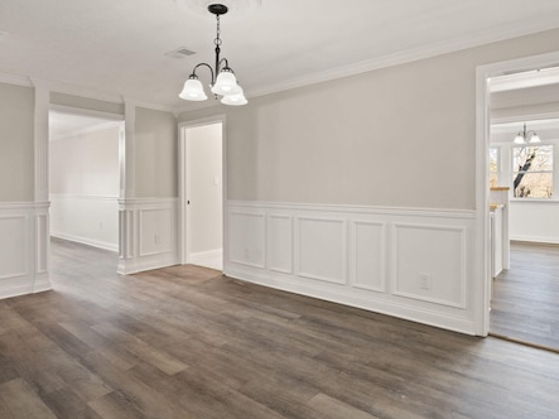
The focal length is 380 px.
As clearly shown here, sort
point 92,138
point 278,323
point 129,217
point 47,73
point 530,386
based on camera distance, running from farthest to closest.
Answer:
point 92,138, point 129,217, point 47,73, point 278,323, point 530,386

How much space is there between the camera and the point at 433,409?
7.17 ft

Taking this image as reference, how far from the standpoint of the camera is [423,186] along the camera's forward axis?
348cm

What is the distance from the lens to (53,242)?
27.0 feet

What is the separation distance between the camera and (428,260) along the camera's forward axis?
3481mm

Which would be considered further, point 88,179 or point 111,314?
point 88,179

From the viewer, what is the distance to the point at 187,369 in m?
2.70

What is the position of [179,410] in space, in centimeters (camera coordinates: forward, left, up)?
(222, 56, -113)

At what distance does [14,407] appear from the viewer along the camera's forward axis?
89.9 inches

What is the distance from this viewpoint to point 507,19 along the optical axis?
2.73 m

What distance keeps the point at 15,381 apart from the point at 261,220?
2.93 metres

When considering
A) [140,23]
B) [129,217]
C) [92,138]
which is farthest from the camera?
[92,138]

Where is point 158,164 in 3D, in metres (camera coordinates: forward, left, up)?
(5.80, 1.85, 0.70)

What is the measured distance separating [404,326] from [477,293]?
0.69m

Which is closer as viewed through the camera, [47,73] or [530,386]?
[530,386]

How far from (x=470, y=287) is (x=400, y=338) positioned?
75cm

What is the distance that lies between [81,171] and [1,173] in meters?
4.17

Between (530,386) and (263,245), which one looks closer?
(530,386)

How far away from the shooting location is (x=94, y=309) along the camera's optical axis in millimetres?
3972

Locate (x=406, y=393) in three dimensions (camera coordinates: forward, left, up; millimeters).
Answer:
(2351, -780, -1113)

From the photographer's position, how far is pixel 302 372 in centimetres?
263

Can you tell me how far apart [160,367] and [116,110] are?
391 centimetres

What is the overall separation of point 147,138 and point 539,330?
5279mm
